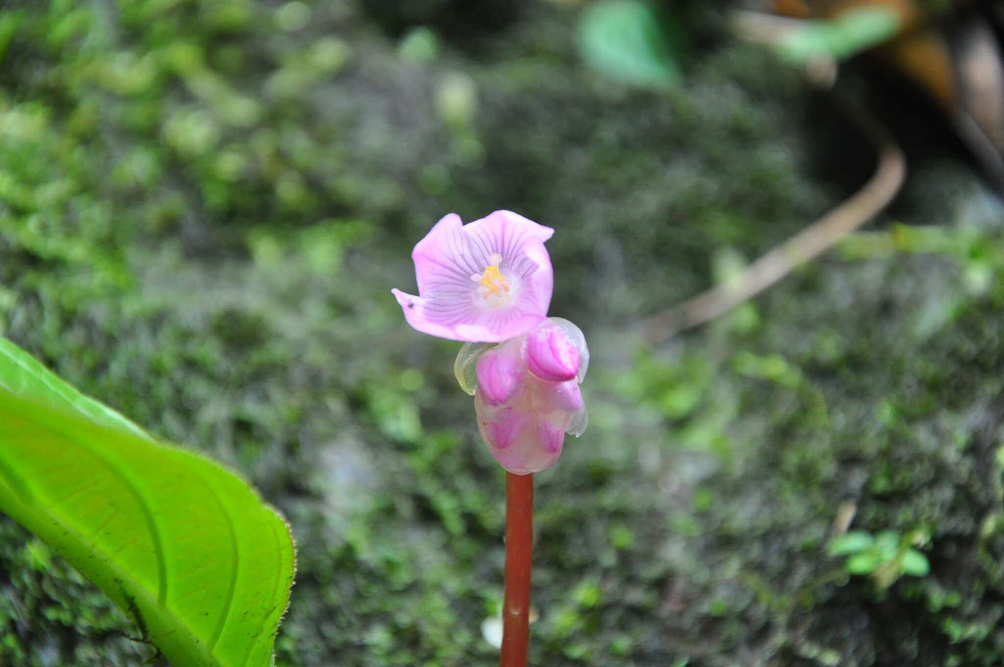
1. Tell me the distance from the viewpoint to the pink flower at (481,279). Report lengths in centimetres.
Roughly 11 cm.
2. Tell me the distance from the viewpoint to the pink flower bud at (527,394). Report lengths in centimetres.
Close to 11 cm.
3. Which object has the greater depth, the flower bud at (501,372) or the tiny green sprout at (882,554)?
The tiny green sprout is the more distant one.
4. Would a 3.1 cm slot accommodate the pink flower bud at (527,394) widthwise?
Yes
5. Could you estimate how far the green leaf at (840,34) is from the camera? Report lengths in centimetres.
I'd say 21 cm.
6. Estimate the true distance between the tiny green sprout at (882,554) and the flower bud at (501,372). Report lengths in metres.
About 0.06 m, straight-line.
